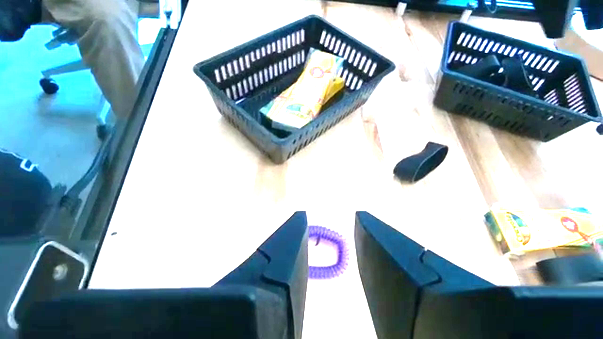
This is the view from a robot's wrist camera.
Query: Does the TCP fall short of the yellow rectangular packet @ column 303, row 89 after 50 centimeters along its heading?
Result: nope
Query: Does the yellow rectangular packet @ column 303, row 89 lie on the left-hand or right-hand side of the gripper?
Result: left
